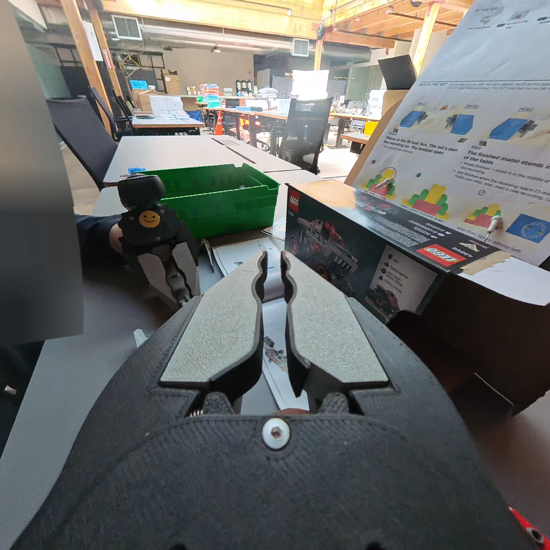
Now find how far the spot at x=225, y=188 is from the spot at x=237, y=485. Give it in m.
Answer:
0.682 meters
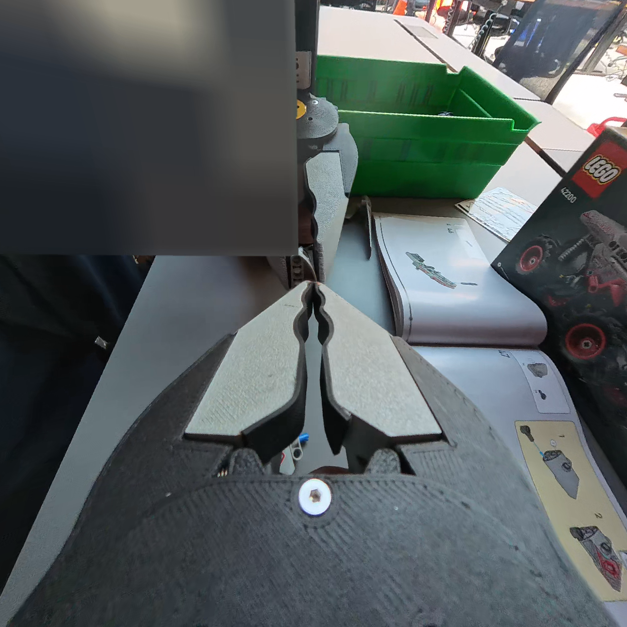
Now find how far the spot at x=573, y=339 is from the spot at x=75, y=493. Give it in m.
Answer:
0.365 meters
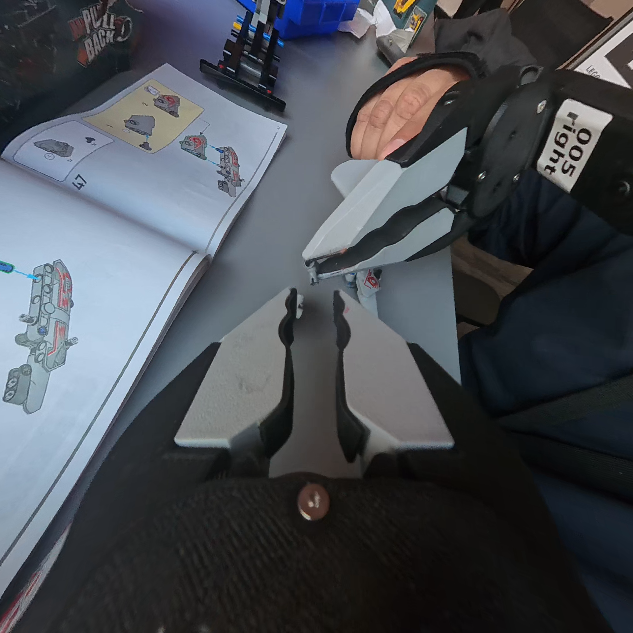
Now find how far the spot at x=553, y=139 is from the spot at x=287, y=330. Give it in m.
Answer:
0.192 meters
